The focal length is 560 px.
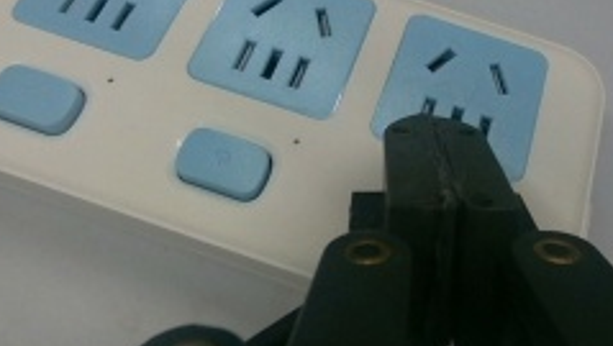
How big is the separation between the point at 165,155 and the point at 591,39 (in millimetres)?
126

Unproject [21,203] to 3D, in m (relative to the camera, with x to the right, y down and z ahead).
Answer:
(-0.068, 0.007, 0.145)

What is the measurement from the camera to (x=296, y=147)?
0.116 meters

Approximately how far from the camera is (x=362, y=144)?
116 mm

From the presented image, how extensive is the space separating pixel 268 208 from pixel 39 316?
0.204ft

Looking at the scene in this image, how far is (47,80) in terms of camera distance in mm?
122

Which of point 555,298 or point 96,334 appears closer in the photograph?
point 555,298

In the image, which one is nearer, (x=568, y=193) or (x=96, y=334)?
(x=568, y=193)

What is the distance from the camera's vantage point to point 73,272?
0.456 ft

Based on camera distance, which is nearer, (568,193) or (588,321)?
(588,321)

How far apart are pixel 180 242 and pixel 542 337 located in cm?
7.5

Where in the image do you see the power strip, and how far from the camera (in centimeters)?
[224, 83], 12.2 centimeters

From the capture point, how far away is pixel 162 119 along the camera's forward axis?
0.119 meters

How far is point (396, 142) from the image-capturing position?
0.300ft

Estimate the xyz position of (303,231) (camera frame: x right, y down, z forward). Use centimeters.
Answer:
(0.0, 1.1, 11.0)

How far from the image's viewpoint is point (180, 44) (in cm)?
12.5

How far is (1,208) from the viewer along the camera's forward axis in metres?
0.145
